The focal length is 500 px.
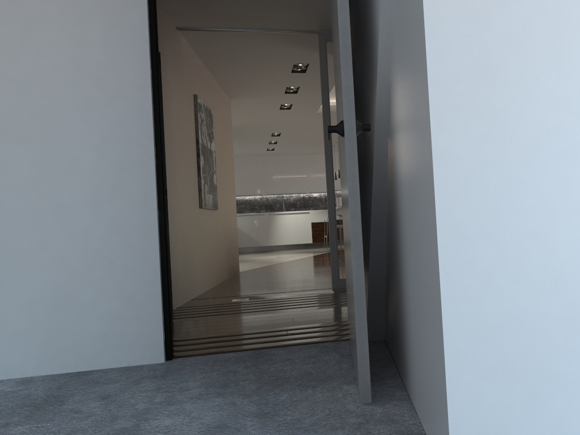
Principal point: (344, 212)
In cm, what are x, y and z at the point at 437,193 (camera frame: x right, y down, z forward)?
(21, -4, 113)

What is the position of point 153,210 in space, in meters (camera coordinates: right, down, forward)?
(-0.93, -0.01, 2.41)

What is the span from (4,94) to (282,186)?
428 inches

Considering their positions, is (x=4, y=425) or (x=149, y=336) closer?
(x=4, y=425)

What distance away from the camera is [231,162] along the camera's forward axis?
7.01m

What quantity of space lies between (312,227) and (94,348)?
34.8 ft

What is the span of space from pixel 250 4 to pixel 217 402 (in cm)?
343

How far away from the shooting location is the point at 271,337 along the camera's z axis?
2.81 meters

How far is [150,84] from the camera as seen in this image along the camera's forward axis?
2.43 metres

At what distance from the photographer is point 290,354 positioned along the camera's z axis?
2.42 m

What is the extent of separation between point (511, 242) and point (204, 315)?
298cm

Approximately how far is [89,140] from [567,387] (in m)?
2.24

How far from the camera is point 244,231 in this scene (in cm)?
1258

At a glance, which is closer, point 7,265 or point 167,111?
point 7,265

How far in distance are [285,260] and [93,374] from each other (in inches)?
272

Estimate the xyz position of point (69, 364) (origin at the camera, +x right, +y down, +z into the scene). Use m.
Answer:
(-1.28, 0.71, 2.32)

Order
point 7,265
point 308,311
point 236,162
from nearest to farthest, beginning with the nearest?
1. point 7,265
2. point 308,311
3. point 236,162

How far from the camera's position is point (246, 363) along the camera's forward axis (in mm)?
2296

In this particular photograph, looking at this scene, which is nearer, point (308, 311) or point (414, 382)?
point (414, 382)

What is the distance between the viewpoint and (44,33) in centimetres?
234

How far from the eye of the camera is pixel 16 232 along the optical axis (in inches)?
90.2

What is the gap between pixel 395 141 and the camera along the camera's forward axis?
5.73 ft

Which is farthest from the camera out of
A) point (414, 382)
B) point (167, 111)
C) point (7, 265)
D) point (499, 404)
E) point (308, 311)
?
point (167, 111)
